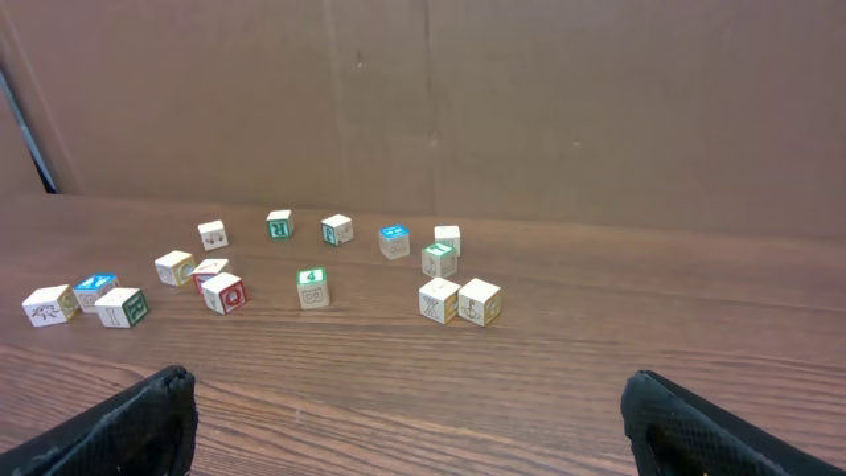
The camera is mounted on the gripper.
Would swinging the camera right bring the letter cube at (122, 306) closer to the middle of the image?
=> no
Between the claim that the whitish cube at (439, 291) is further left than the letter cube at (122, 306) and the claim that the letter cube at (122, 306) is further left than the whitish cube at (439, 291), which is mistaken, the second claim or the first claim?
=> the first claim
